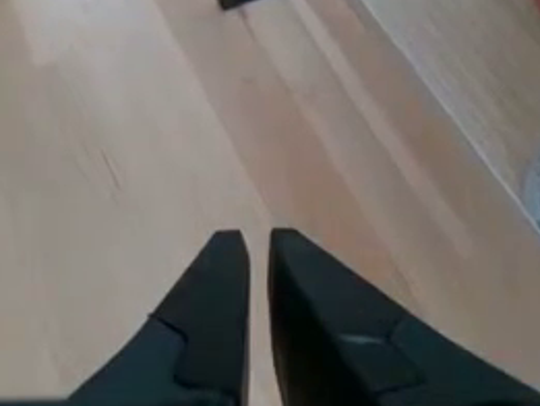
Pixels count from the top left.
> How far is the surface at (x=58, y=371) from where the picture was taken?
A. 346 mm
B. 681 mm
A. 346 mm
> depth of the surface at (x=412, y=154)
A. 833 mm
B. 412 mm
B. 412 mm
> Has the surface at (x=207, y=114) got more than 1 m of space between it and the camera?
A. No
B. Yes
A. No
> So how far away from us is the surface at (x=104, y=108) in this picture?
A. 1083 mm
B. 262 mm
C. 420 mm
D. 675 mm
C. 420 mm
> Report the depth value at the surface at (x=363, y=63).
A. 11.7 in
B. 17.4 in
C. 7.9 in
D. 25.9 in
B. 17.4 in
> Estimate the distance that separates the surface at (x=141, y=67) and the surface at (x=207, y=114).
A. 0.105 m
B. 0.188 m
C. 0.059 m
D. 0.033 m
C. 0.059 m
